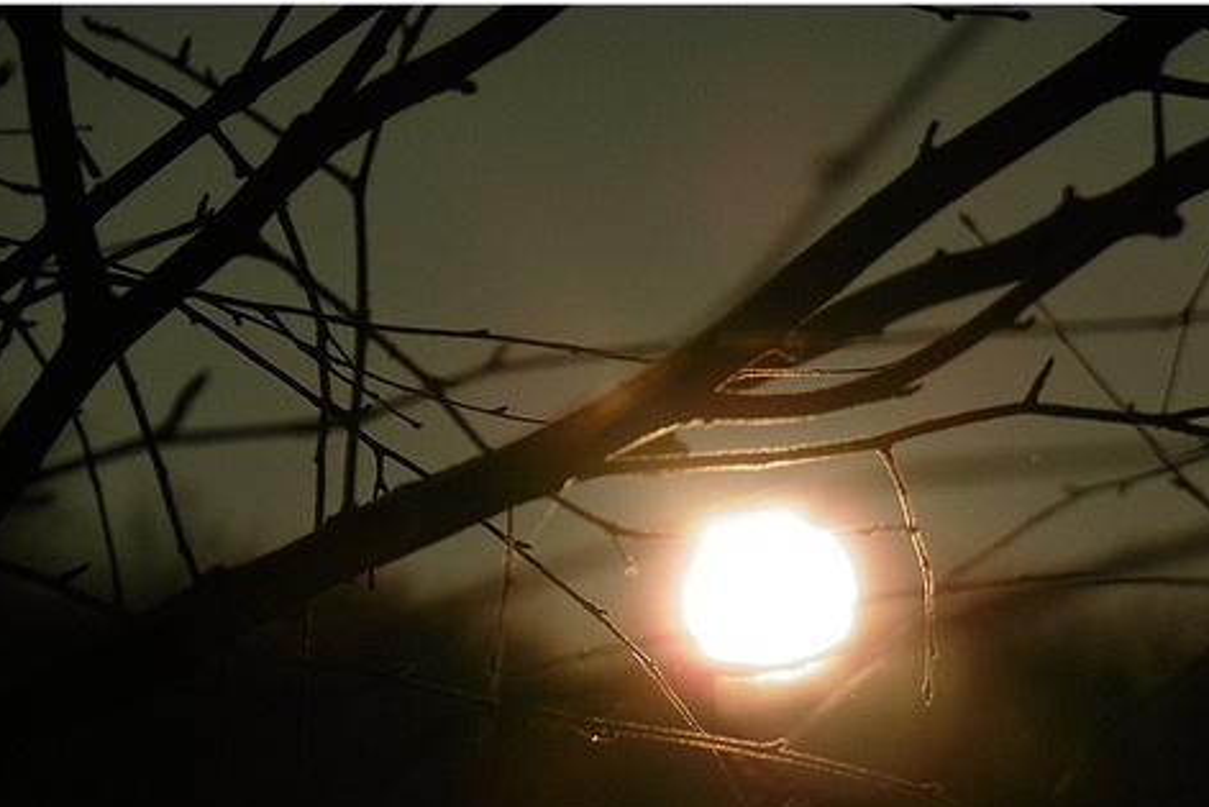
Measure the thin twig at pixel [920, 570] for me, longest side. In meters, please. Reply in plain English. In real life, the thin twig at pixel [920, 570] is about 0.131 meters long.
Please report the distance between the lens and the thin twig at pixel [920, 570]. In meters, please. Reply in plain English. The depth of the thin twig at pixel [920, 570] is 1.051 meters.
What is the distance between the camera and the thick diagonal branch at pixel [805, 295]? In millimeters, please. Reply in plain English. The thick diagonal branch at pixel [805, 295] has a depth from the camera of 1015 millimeters.
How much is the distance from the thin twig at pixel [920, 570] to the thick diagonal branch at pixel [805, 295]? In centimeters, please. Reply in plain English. In the real scene, the thin twig at pixel [920, 570] and the thick diagonal branch at pixel [805, 295] are separated by 15.4 centimeters, point to point.
